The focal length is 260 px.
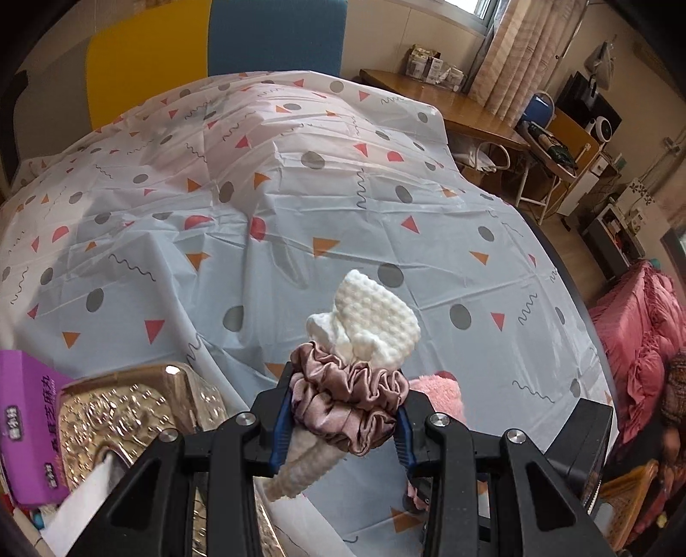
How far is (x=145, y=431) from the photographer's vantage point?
9.2cm

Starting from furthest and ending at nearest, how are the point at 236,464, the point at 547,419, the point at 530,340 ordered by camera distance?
1. the point at 530,340
2. the point at 547,419
3. the point at 236,464

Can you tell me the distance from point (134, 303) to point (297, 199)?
212 mm

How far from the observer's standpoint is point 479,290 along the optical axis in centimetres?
30.3

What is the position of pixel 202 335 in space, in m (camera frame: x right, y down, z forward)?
(-0.125, 0.033, 0.212)

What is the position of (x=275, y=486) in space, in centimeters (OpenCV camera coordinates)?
(-2.9, 8.3, 9.3)

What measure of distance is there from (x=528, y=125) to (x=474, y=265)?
141.6 centimetres

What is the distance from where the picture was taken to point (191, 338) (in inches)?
7.74

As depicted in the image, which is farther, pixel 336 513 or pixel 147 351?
pixel 147 351

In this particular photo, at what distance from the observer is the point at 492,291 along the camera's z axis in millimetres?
307

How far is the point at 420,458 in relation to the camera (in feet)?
0.202

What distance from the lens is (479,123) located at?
62.4 centimetres

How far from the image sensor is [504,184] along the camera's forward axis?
1.371 metres

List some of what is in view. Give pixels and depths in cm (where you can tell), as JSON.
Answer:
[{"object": "patterned tablecloth", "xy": [300, 223], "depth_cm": 26.9}, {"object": "wooden desk", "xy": [463, 107], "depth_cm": 69.6}, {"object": "mauve satin scrunchie", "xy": [347, 396], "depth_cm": 8.4}, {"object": "purple carton", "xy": [26, 424]}, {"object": "white waffle cloth", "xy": [373, 319], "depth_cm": 10.0}, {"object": "gold box", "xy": [124, 407]}]

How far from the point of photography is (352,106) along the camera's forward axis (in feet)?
1.483

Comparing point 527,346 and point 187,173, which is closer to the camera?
point 527,346

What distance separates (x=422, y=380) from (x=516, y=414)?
14.8 cm

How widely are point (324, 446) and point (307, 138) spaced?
13.42 inches
